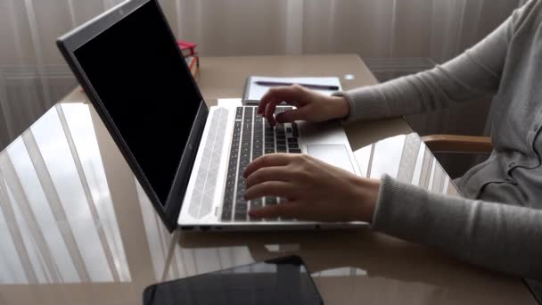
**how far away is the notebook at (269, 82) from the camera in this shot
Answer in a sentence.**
In camera coordinates, the notebook at (269, 82) has a depth of 103.8 cm.

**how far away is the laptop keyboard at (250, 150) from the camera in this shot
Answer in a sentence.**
In camera coordinates, the laptop keyboard at (250, 150) has a depth of 77.9 cm.

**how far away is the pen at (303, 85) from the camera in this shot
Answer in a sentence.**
In camera coordinates, the pen at (303, 85) has a depth of 103.5 cm.

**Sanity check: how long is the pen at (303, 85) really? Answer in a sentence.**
The length of the pen at (303, 85) is about 14.3 cm.

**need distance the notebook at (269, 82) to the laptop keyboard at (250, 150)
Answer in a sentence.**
The segment joining the notebook at (269, 82) and the laptop keyboard at (250, 150) has a length of 28.6 cm.

